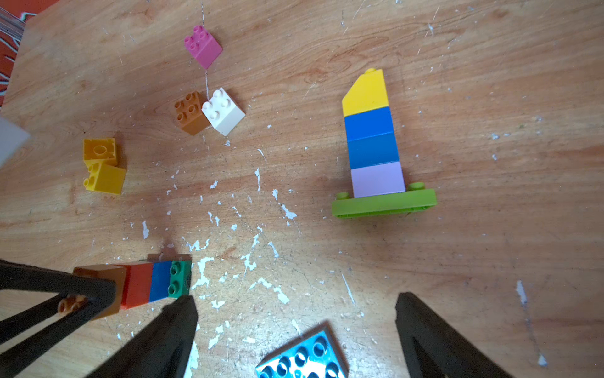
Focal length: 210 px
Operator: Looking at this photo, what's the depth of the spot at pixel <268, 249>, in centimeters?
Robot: 19.1 cm
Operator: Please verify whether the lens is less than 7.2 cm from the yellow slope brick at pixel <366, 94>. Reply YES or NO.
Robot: NO
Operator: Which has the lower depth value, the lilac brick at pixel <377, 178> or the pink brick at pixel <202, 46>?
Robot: The lilac brick
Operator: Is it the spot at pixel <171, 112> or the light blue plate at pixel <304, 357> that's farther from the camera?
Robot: The spot at pixel <171, 112>
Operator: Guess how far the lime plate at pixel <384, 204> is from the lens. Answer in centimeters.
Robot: 13.8 cm
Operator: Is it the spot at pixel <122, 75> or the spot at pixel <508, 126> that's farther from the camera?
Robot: The spot at pixel <122, 75>
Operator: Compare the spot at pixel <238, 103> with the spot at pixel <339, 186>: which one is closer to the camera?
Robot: The spot at pixel <339, 186>
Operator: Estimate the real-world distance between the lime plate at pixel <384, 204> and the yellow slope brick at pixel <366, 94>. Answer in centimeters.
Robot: 7.7 cm
